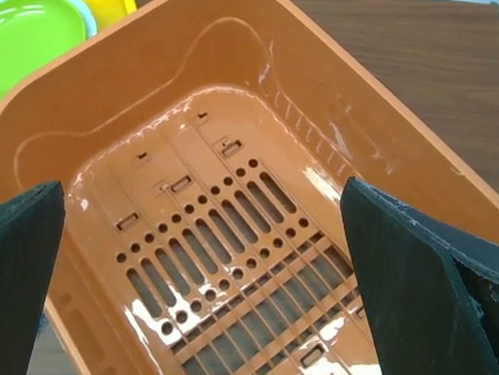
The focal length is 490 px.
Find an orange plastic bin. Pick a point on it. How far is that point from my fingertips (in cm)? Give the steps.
Where the fingertips would meet: at (201, 190), depth ≈ 14.9 cm
Orange plastic bin: at (202, 133), depth ≈ 50.3 cm
Ahead = object depth - fingertip depth = 50.3 - 14.9 = 35.4 cm
Right of the fingertips ≈ -0.2 cm
Down from the fingertips ≈ -1.6 cm
Straight-line distance = sqrt(ahead^2 + right^2 + down^2) = sqrt(35.4^2 + (-0.2)^2 + (-1.6)^2) = 35.4 cm
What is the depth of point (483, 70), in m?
0.546
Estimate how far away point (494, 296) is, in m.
0.071
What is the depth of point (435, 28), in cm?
57.4
